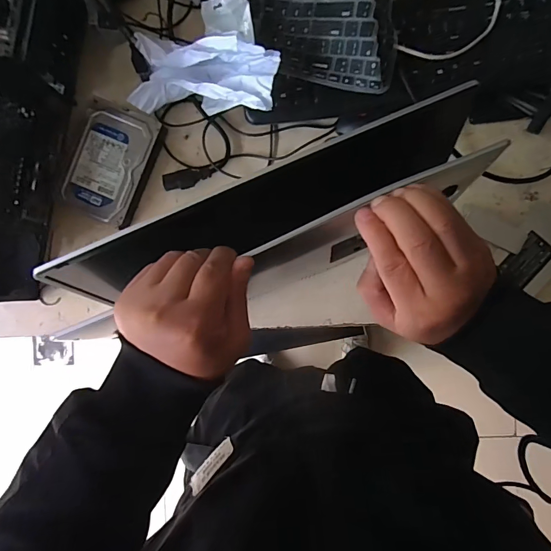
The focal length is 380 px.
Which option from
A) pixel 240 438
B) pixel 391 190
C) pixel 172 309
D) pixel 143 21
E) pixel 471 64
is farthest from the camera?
pixel 143 21

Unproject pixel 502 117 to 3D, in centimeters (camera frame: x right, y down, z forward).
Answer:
(27.9, -19.3, 47.7)

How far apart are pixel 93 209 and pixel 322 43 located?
33.6cm

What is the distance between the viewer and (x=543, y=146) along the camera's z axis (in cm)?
47.7

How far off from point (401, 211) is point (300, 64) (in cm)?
29.3

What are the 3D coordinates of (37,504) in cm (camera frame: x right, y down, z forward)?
(-14.4, 14.0, 23.1)

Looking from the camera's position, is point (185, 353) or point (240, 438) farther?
point (240, 438)

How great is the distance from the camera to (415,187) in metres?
0.253

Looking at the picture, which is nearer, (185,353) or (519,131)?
(185,353)

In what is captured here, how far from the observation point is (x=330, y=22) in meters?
0.439

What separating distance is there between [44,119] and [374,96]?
38.8 centimetres

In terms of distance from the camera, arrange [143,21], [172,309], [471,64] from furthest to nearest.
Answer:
[143,21] > [471,64] > [172,309]

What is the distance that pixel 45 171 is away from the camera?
483 mm

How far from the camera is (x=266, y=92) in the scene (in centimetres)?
42.9

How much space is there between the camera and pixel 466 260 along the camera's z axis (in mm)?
241

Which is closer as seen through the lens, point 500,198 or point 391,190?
point 391,190

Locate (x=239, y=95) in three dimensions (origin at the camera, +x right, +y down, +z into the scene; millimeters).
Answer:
(-40, -199, 437)

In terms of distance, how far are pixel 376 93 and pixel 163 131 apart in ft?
0.866

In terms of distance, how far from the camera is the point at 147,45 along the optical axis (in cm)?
46.6

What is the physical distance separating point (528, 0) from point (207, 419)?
0.644m

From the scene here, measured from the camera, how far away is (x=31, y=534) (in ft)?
0.730

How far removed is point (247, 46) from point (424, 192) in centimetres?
28.9

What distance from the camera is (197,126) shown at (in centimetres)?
50.1
